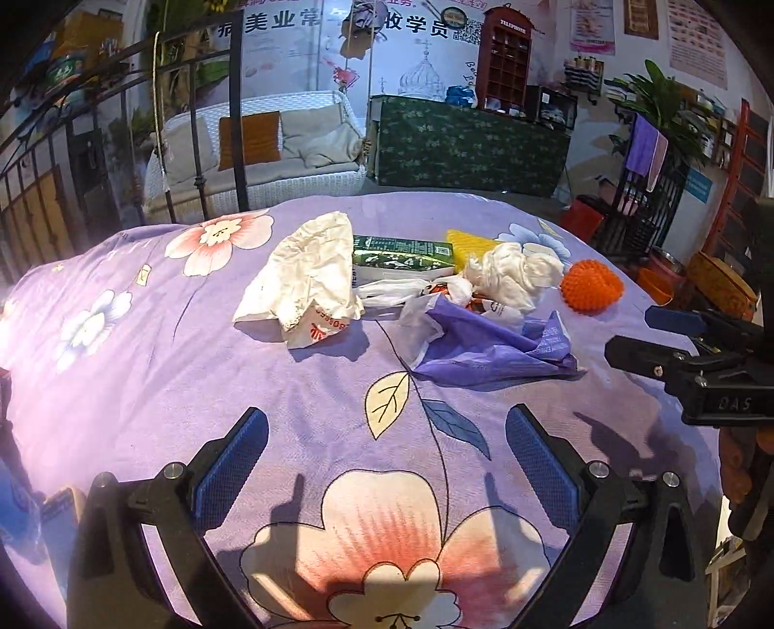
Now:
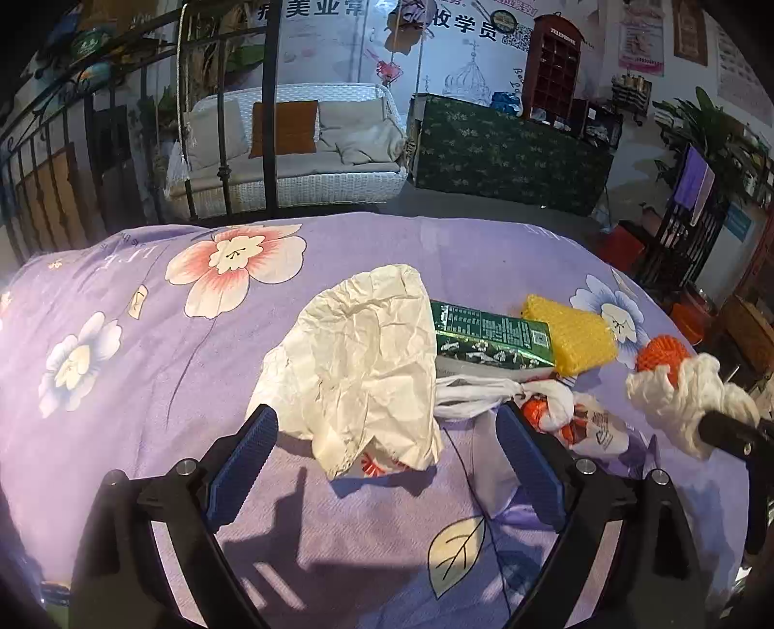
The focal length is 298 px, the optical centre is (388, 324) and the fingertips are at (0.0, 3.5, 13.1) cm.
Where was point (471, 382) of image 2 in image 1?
[391, 282]
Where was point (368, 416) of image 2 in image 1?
[310, 291]
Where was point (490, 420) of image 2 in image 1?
[406, 305]
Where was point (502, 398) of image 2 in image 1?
[416, 292]
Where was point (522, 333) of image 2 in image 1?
[427, 248]
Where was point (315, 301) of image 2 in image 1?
[280, 245]
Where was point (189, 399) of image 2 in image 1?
[191, 322]
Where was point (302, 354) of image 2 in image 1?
[271, 281]
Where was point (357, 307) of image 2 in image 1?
[306, 241]
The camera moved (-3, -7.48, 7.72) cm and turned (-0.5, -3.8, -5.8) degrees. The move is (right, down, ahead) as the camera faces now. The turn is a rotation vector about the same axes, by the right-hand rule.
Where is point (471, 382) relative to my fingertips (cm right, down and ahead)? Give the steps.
Match in image 1: (391, 282)
Lens distortion: small
With the camera's turn undone = (391, 282) rotated by (0.5, 3.8, 5.8) degrees = (415, 281)
Disparity in y = 281 - 382 = -101 px
Pixels from centre = 281 - 324 = -43 px
Depth = (focal length * move down - pixels from centre * move ahead) / disparity = (298 * (-7.48) - (-43) * 7.72) / (-101) = (-2229.04 - (-331.96)) / (-101) = -1897.08 / (-101) = 18.8 cm
Right of the camera ≈ 5.5 cm
Down from the camera ≈ 3.8 cm
Offset = (right, down, depth) - fingertips = (5.5, 3.8, 18.8) - (0.0, 3.5, 13.1) = (5.5, 0.3, 5.7) cm
Between the fingers? no
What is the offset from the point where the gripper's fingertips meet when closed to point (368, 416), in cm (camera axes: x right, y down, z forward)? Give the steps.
Match in image 1: (310, 291)
Lens distortion: small
With the camera's turn undone = (310, 291) rotated by (0.5, 3.8, 5.8) degrees = (334, 282)
Disparity in y = 282 - 416 = -134 px
Pixels from centre = 282 - 324 = -42 px
Depth = (focal length * move down - pixels from centre * move ahead) / disparity = (298 * (-7.48) - (-42) * 7.72) / (-134) = (-2229.04 - (-324.24)) / (-134) = -1904.8 / (-134) = 14.2 cm
Right of the camera ≈ -1.0 cm
Down from the camera ≈ 4.6 cm
Offset = (right, down, depth) - fingertips = (-1.0, 4.6, 14.2) - (0.0, 3.5, 13.1) = (-1.0, 1.1, 1.1) cm
Between the fingers? maybe
